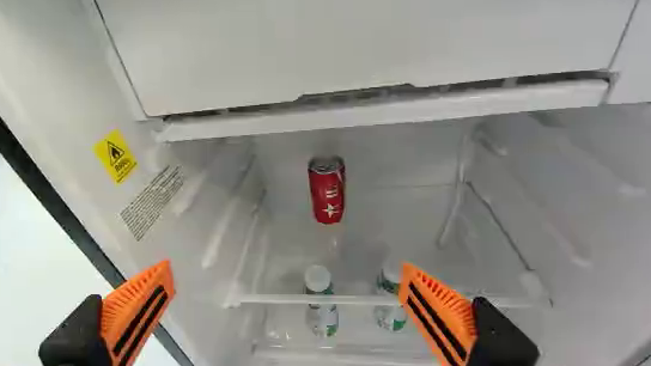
Operator: From this photo, how wide is the red can?
(1) 2.6cm
(2) 10.2cm
(3) 20.2cm
(4) 5.2cm
Robot: 4
Operator: How long would a straight line from the red can to the yellow warning label be?
(1) 29.0cm
(2) 17.9cm
(3) 47.0cm
Robot: 1
Operator: Actual length of the red can, please.
(1) 4.4cm
(2) 10.7cm
(3) 6.9cm
Robot: 2
Operator: dist the dark print block to the fridge?
(1) 6.8cm
(2) 12.5cm
(3) 3.7cm
(4) 2.0cm
Robot: 2
Operator: To grasp the dark print block, what opening width is needed?
(1) 4.0cm
(2) 2.8cm
Robot: 2
Operator: How wide does the hand have to open to take the yellow warning label?
(1) 2.3cm
(2) 4.2cm
(3) 0.7cm
(4) 1.2cm
Robot: 1
Operator: How much does the yellow warning label measure along its longest side?
(1) 1.9cm
(2) 3.2cm
Robot: 2
Operator: The red can is how far from the camera?
(1) 263.7cm
(2) 43.9cm
(3) 145.0cm
(4) 79.8cm
Robot: 2
